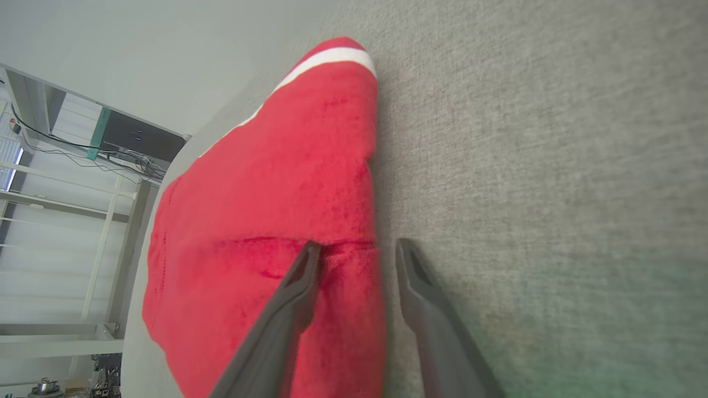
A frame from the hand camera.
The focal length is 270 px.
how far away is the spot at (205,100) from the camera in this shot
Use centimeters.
~87.6 cm
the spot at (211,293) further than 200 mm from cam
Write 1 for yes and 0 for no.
0
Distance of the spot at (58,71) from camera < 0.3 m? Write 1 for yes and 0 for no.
0
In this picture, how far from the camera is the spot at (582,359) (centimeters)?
~6.4 cm
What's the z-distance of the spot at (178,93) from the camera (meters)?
~0.849 m
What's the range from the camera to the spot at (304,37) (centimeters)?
~25.3 cm
